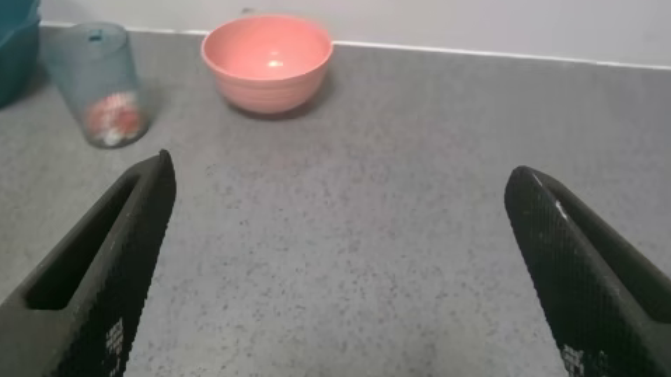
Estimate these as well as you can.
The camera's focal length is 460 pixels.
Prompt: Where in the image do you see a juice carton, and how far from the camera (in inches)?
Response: not visible

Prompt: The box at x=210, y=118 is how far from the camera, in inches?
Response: not in this picture

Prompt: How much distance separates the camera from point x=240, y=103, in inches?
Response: 19.7 in

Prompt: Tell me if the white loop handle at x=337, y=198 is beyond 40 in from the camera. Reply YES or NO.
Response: no white loop handle in this image

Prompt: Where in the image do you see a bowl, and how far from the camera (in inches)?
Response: x=265, y=62, 22.8 in

